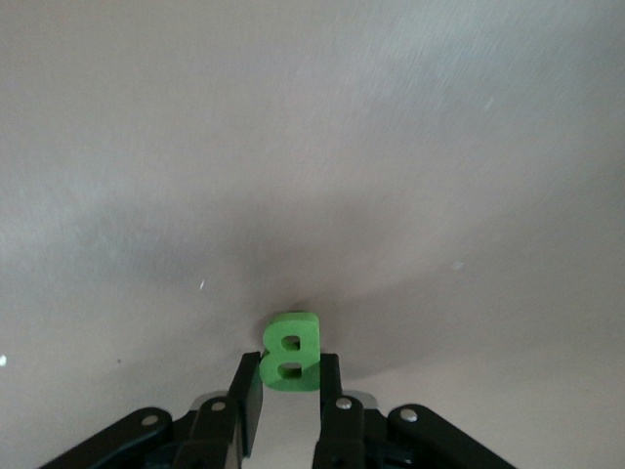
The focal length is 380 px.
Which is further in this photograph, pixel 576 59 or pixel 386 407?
pixel 386 407

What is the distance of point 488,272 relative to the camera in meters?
0.159

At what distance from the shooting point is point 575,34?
5.51 inches

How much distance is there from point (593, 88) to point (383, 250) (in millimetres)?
101

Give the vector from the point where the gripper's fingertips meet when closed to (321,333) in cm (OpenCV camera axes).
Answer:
(1.4, -1.7, 0.2)

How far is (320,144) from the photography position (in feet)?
0.492

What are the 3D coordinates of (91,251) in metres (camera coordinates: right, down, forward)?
(-0.096, 0.007, 0.161)

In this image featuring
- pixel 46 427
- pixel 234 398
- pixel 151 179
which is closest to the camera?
pixel 234 398

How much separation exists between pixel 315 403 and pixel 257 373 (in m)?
0.042

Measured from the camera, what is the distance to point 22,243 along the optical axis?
0.161 metres

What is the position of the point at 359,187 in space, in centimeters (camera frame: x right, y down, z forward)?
(1.8, -2.0, 15.3)

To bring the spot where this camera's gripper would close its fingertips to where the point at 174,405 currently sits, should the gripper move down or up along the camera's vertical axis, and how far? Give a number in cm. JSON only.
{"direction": "down", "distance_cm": 2.0}

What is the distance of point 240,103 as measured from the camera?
0.148 meters

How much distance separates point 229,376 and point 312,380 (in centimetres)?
4.6

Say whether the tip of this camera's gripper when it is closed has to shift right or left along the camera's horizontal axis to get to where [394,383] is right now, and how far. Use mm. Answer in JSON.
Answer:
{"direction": "right", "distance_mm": 47}

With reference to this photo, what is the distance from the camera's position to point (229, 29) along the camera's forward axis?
14.3 centimetres

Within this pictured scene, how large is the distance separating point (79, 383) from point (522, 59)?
0.235 m

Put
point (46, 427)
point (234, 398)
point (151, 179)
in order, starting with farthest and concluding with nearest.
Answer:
point (46, 427) > point (151, 179) > point (234, 398)

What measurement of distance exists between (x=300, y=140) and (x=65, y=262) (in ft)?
0.374

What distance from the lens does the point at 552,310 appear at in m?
0.162

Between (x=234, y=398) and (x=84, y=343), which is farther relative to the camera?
(x=84, y=343)

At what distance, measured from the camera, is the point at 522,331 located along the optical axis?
16.4cm

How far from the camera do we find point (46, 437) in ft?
0.593

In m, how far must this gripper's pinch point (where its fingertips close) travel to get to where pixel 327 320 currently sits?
0.028

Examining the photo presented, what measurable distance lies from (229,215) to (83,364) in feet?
0.327

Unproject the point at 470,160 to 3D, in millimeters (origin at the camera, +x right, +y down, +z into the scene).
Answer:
(62, -30, 150)
